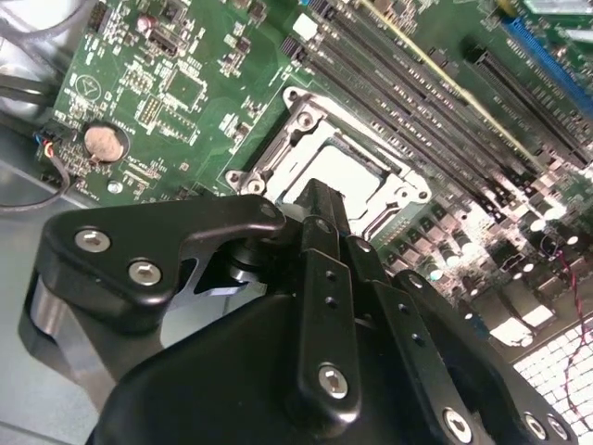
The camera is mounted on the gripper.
Query: how much farther is pixel (x=431, y=146) compared to pixel (x=365, y=400)
Report lengths in centimeters.
Result: 12.9
Query: i need the depth for pixel (x=552, y=308)
Report lengths in centimeters.
Result: 23.1
Query: What's the 3D distance pixel (x=357, y=133) to pixel (x=231, y=137) in centimeters?
Result: 6.8
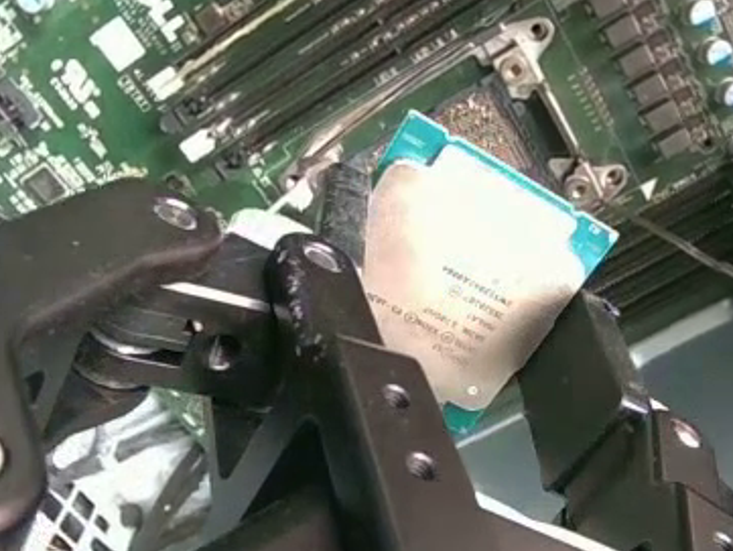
Query: how much farther is pixel (x=98, y=153) compared to pixel (x=214, y=397)
Report lengths in centimeters.
Result: 17.3
Query: i need the depth for pixel (x=35, y=507)
Report lengths in centimeters.
Result: 6.2
Query: What's the 3D distance pixel (x=526, y=230) to pixel (x=98, y=153) in centimeters?
Result: 18.7
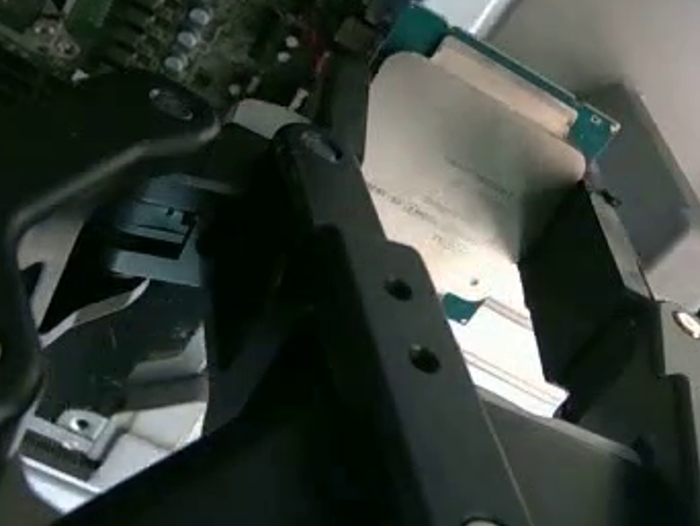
Query: how much farther is pixel (x=265, y=50) compared to pixel (x=158, y=222)
Report lengths in centimeters.
Result: 26.3
Query: i need the depth for pixel (x=322, y=183)
Report lengths in centimeters.
Result: 10.2
Query: What's the 3D distance pixel (x=322, y=183) to pixel (x=265, y=50) in centimeters?
Result: 28.3
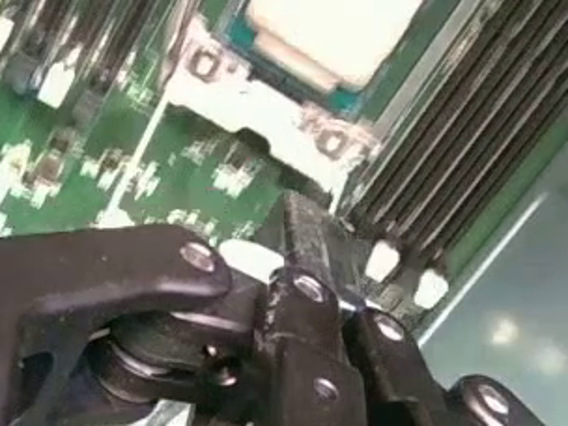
Query: how much farther is pixel (x=466, y=333) compared to pixel (x=64, y=346)
Report lengths in centimeters.
Result: 15.9
Query: i need the depth for pixel (x=456, y=342)
Report lengths in centimeters.
Result: 25.2
Query: What's the 3D distance pixel (x=111, y=400) to pixel (x=64, y=346) in centimeters?
Result: 1.8
